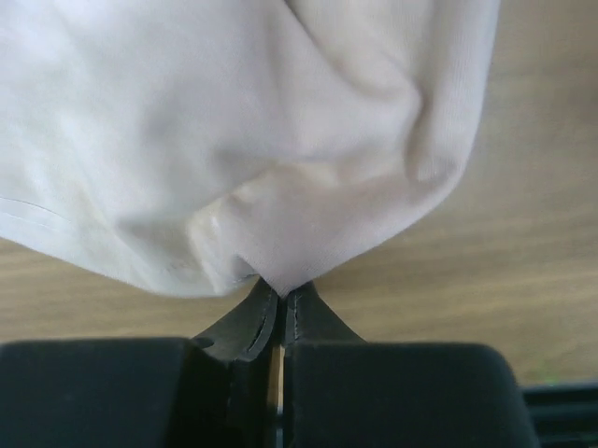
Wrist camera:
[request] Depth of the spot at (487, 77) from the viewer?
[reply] Roughly 11.9 cm from the viewpoint.
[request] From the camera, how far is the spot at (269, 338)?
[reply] The camera is 7.9 cm from the spot at (269, 338).
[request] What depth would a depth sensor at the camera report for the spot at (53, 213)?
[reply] The camera is 13.6 cm from the spot at (53, 213).
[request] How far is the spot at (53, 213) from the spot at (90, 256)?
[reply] I get 2.1 cm.
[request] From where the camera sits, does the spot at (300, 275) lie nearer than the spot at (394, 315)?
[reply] Yes.
